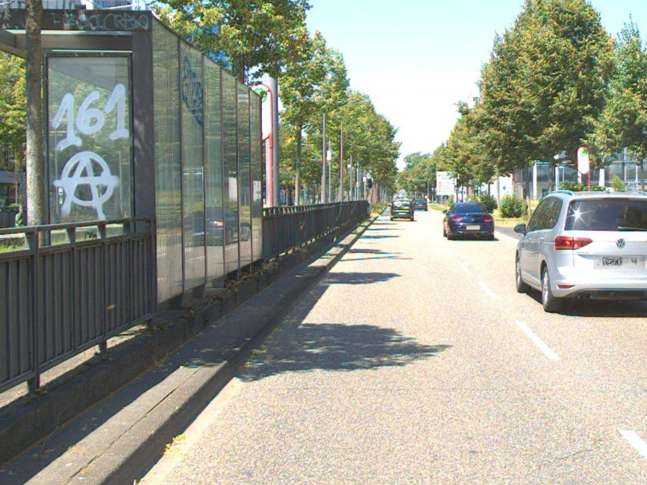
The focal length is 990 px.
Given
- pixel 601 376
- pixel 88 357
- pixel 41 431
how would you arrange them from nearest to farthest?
pixel 41 431, pixel 88 357, pixel 601 376

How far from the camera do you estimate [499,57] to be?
56.9 metres

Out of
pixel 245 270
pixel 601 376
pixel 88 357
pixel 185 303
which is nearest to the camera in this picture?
pixel 88 357

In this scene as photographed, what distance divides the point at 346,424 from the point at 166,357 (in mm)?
2232

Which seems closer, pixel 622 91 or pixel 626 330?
pixel 626 330

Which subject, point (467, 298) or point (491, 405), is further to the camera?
point (467, 298)

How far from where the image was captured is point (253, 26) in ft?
56.6

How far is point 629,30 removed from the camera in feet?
120

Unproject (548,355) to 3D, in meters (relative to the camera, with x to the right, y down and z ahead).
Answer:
(2.27, 1.09, 9.85)

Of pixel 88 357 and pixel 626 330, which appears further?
pixel 626 330

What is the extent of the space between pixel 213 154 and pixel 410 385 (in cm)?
485

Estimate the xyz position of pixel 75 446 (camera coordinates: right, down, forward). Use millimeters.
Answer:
(-1374, 1083, 5702)

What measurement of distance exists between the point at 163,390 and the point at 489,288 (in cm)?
1079

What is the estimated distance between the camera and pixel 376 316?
536 inches

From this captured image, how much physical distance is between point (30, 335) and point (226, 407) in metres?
2.01

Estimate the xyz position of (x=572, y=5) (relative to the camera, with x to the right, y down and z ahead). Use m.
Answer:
(12.12, -10.99, 46.79)

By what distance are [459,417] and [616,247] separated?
5.97 meters

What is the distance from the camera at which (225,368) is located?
845 centimetres

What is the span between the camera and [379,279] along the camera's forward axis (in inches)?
764

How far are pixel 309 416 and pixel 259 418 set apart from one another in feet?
1.24

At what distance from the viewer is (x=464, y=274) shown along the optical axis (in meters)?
20.4

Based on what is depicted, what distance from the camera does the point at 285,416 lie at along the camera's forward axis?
288 inches

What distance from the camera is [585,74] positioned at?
4854 cm
